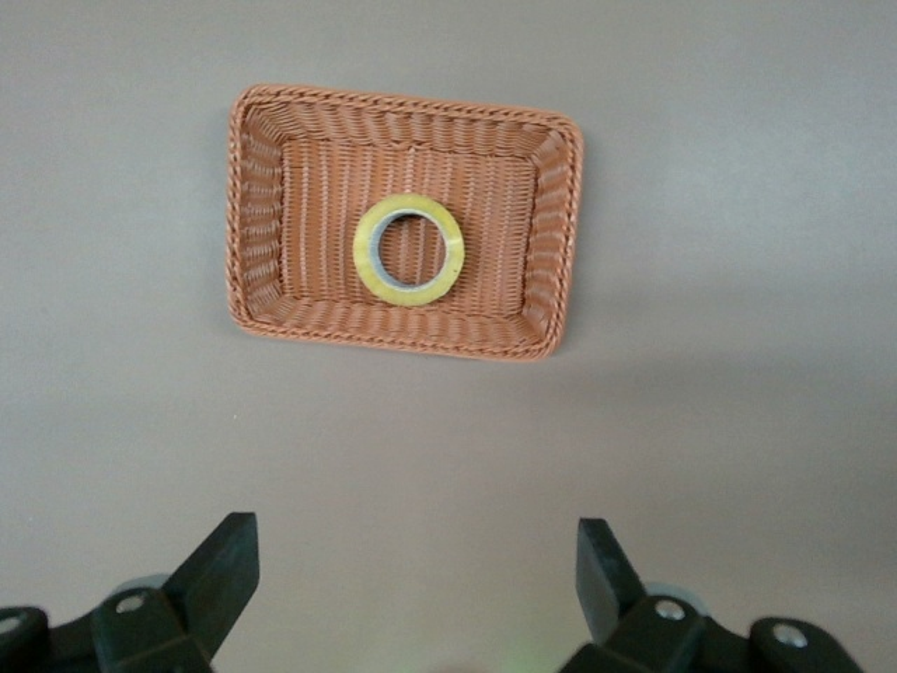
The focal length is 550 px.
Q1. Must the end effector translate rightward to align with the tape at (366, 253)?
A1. no

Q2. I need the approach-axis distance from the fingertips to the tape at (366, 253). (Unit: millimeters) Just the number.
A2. 413

